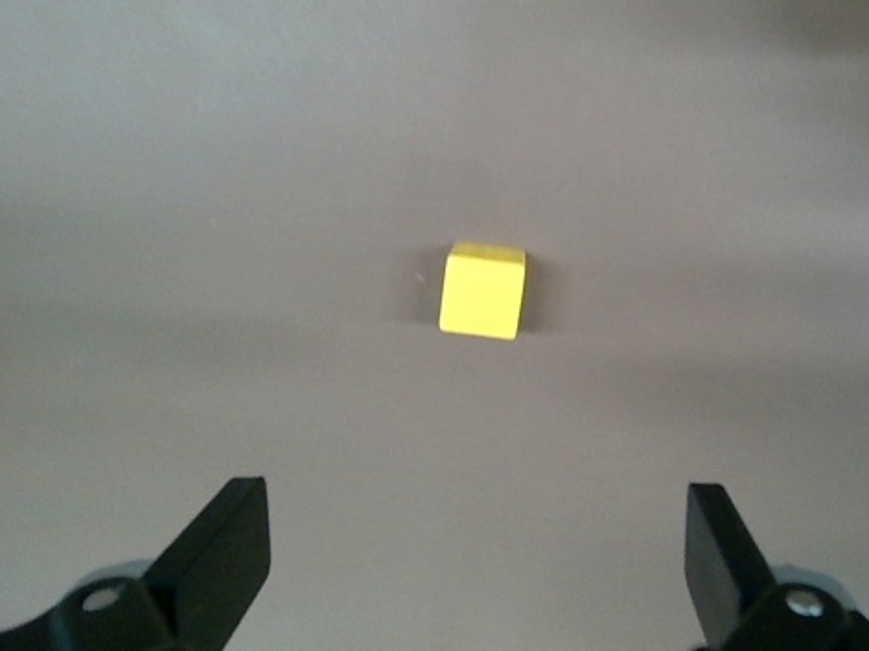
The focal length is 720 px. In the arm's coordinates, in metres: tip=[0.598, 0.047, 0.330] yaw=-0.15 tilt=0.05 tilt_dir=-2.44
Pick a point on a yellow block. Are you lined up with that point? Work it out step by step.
Yellow block: at (483, 274)
Spot straight below the gripper: (523, 267)
Offset right in the picture ≈ -0.025 m
Offset up in the picture ≈ -0.004 m
Picture right, in the arm's axes = (cos(yaw), sin(yaw)) = (cos(-0.15), sin(-0.15)) = (0.989, -0.149)
Picture up, in the arm's axes = (-sin(yaw), cos(yaw)) = (0.149, 0.989)
Move = offset right · picture right + offset up · picture up = -0.025 · (0.989, -0.149) + (-0.004) · (0.149, 0.989) = (-0.025, 0.000) m
Target = tip + move = (0.598, 0.047) + (-0.025, 0.000) = (0.573, 0.047) m
Distance to move = √((-0.025)² + 0.000²) = 0.025 m
Lined up (within 0.02 m)? 0.025 ≥ 0.02, so no
